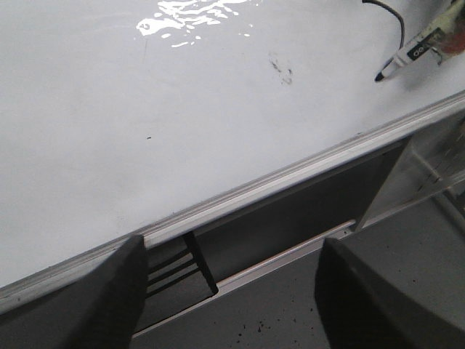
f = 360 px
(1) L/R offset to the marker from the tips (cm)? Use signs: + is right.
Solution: 16.4
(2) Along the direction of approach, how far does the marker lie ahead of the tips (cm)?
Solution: 19.1
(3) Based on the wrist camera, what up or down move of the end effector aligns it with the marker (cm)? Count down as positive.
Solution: -6.6
